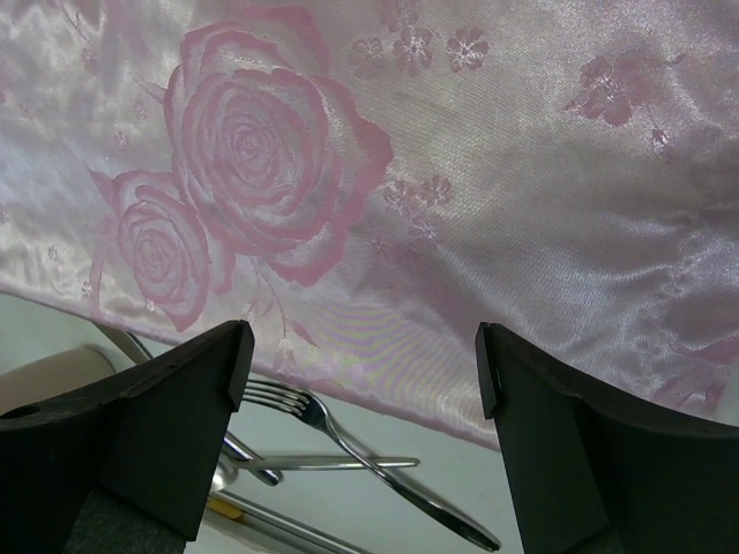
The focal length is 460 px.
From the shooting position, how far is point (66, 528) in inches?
2.75

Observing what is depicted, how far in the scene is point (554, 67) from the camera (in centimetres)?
16.9

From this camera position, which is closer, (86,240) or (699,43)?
(699,43)

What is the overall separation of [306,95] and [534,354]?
15.8 cm

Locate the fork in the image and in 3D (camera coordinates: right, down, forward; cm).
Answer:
[314,412], at (-4.3, 9.2, 29.9)

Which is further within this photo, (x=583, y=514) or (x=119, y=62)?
(x=119, y=62)

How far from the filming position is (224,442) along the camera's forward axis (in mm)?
351

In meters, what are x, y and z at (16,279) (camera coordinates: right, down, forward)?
(-0.299, 0.005, 0.369)

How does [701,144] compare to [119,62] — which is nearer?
[701,144]

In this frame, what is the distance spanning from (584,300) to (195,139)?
0.213m

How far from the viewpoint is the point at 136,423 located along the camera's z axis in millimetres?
87

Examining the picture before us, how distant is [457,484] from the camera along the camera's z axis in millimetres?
274

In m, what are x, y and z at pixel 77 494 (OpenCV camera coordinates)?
(-0.047, 0.035, 0.070)

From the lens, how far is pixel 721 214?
163mm

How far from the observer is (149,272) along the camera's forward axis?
12.04 inches

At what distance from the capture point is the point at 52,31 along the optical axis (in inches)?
9.98

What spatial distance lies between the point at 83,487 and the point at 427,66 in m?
0.179

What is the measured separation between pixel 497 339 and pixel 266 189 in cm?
15.5
